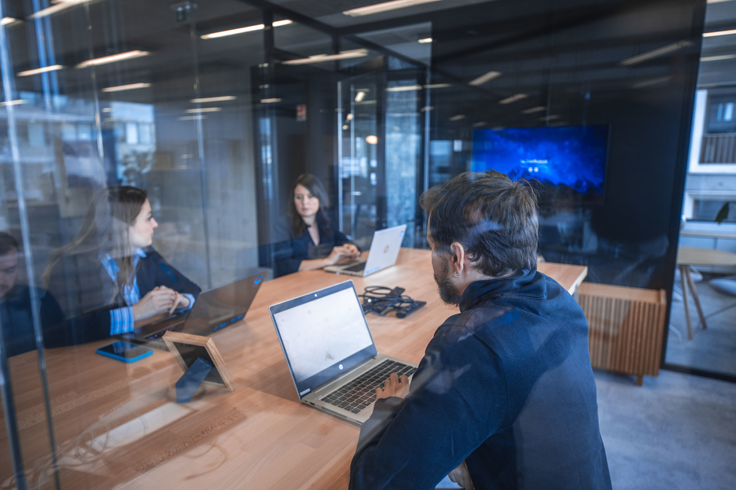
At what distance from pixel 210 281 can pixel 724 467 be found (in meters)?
3.40

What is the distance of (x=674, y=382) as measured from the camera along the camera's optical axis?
120 inches

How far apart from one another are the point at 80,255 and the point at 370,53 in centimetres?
309

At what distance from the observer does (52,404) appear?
1117 mm

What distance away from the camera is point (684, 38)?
9.51ft

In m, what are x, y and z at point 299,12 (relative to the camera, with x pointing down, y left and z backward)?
(-1.91, 0.57, -3.71)

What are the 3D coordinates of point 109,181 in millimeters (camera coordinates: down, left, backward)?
(-407, 1643, -2877)

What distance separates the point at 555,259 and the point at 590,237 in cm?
30

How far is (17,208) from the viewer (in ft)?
4.88

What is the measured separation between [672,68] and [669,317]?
1.67 m

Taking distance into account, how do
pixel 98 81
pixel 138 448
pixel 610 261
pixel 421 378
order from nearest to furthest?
pixel 421 378 < pixel 138 448 < pixel 98 81 < pixel 610 261

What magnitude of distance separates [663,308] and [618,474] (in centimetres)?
129

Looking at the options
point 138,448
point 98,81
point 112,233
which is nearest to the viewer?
point 138,448

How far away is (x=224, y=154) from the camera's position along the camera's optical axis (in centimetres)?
366

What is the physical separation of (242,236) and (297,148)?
36.8 inches

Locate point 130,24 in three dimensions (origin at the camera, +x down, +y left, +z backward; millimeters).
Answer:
(-1441, 1554, -2955)

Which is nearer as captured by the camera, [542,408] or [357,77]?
[542,408]

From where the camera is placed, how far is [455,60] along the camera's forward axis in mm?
3863

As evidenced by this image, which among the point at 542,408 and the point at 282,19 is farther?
the point at 282,19

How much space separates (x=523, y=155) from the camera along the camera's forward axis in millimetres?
3336

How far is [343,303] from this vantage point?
1.41 m

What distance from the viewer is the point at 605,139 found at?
10.5 ft

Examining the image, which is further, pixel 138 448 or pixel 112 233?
pixel 112 233
